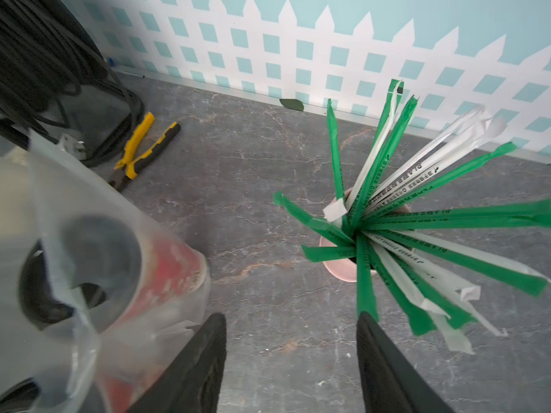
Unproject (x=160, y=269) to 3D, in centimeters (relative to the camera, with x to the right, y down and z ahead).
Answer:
(-10.9, 5.6, 23.0)

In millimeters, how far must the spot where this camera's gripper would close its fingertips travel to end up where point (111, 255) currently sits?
154

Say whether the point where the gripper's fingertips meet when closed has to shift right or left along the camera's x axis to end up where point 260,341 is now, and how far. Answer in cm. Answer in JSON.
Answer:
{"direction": "left", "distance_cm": 2.6}

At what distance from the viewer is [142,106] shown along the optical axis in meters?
0.49

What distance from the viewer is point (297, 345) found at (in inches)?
12.38

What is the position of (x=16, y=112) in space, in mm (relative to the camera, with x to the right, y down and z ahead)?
(-337, -115, 323)

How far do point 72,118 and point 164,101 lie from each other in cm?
18.3

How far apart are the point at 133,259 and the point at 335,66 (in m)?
0.41

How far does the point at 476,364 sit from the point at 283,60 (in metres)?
0.53

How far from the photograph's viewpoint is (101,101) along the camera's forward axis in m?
0.50

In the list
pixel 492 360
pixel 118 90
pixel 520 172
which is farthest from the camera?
pixel 118 90

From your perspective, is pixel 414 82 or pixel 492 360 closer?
pixel 492 360

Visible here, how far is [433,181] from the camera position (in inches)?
8.58

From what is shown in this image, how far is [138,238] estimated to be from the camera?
0.20m

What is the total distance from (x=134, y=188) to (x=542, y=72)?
670mm

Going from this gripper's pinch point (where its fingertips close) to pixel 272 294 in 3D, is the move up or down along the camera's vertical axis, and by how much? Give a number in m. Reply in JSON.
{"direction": "down", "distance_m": 0.070}

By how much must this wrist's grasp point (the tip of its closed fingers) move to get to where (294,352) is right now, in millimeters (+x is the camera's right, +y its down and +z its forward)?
(19, 133, 216)

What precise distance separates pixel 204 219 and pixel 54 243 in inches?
10.37

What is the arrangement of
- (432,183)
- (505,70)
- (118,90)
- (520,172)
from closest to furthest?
(432,183)
(505,70)
(520,172)
(118,90)

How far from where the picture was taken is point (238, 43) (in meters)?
0.42

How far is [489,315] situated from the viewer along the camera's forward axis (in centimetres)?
30.6

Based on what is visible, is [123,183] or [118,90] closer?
[123,183]

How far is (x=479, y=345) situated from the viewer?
0.29 meters

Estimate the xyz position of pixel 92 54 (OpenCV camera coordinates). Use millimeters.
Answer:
(-276, -215, 364)

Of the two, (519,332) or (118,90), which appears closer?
(519,332)

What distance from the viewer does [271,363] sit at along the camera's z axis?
1.017 feet

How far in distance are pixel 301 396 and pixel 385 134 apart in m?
0.31
